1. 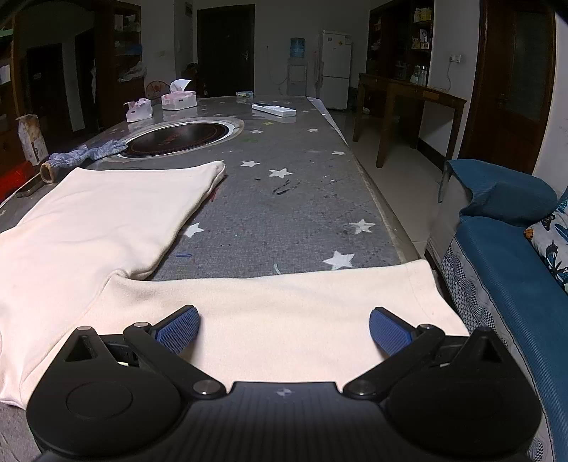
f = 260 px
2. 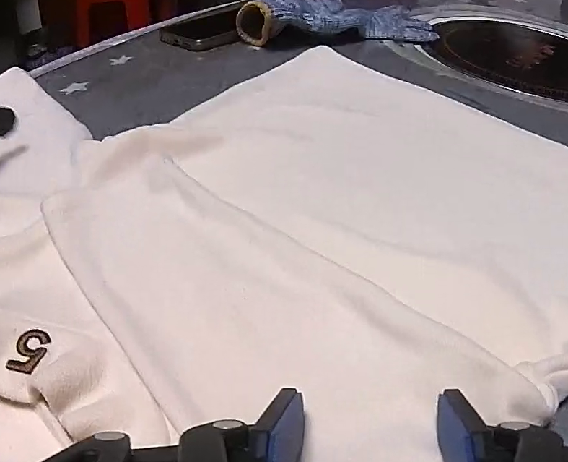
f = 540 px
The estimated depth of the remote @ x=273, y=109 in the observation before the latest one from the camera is 61.5 cm.
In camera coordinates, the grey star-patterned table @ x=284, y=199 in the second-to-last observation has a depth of 27.6 cm.
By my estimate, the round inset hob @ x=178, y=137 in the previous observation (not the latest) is 49.6 cm from the camera.
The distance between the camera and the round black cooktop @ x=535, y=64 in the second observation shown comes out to 47.0 cm.
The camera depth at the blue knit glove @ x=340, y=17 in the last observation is 48.2 cm.
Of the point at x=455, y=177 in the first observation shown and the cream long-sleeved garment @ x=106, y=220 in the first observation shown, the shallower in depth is the cream long-sleeved garment @ x=106, y=220 in the first observation shown.
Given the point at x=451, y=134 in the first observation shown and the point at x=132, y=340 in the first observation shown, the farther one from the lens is the point at x=451, y=134 in the first observation shown.
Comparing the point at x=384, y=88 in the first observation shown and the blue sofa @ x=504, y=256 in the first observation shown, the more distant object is the point at x=384, y=88 in the first observation shown.
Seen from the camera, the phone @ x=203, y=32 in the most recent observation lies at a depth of 49.1 cm.
